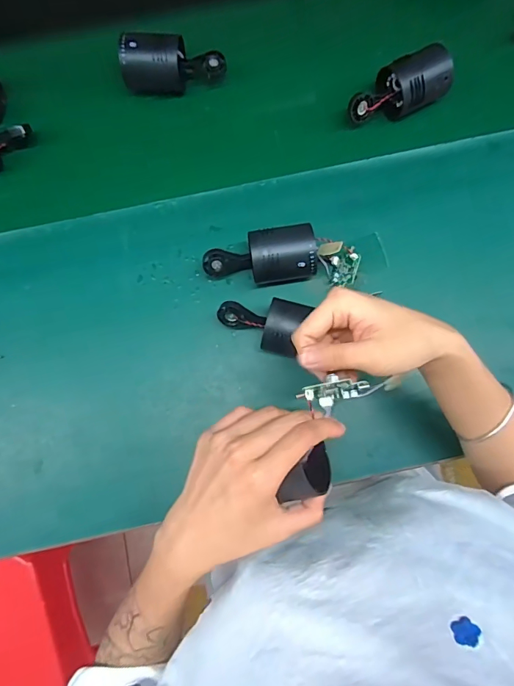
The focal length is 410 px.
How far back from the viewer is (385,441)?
0.427 metres

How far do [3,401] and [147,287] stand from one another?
0.195 metres

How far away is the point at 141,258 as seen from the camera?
1.546 ft

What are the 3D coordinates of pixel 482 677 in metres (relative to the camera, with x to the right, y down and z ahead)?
(0.103, 0.153, 0.189)

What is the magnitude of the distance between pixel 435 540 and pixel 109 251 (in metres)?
0.421

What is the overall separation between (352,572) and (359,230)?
368 millimetres

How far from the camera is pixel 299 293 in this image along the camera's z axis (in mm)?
457

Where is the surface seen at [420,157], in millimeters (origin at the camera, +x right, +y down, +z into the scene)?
(195, -221, 493)

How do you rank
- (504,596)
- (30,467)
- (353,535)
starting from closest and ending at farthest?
(504,596), (353,535), (30,467)

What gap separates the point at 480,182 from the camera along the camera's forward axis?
1.608 feet

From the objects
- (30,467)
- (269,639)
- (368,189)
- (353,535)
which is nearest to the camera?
(269,639)

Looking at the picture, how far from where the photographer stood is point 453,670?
0.195 metres

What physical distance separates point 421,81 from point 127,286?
39.5 cm

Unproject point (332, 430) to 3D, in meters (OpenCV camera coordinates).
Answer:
(0.051, 0.059, 0.277)

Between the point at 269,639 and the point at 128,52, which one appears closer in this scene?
the point at 269,639

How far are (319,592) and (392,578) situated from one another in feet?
0.152

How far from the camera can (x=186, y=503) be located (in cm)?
28.2

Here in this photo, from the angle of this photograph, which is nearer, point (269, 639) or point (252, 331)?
point (269, 639)

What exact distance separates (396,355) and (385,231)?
0.255 metres

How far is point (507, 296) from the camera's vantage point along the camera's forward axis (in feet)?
1.520

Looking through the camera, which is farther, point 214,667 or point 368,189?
point 368,189

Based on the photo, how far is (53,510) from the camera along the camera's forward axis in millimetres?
411

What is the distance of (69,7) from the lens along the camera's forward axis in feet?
3.020
